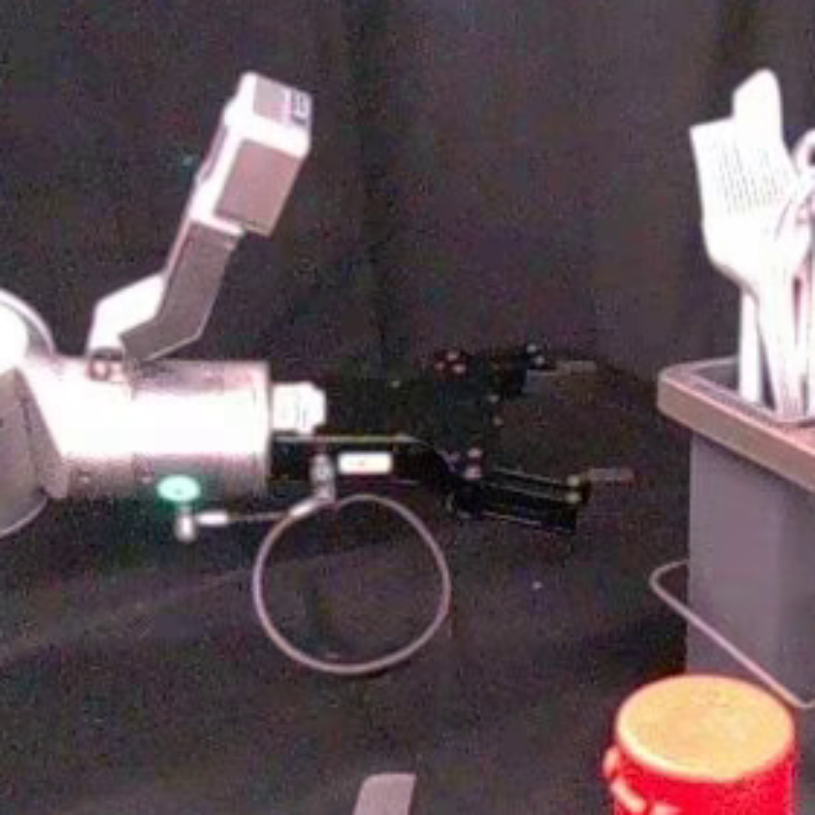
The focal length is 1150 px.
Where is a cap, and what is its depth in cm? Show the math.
Position in the image: (700, 761)
Edges: (609, 784), (793, 784)
Apparent size = 793 - 609 = 184 px
Actual size ≈ 2.9 cm
Depth = focal length · actual size / apparent size = 1150 · 2.9 / 184 = 18.1 cm
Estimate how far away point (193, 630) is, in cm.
54.8
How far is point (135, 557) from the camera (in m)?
0.623
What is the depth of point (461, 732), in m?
0.471
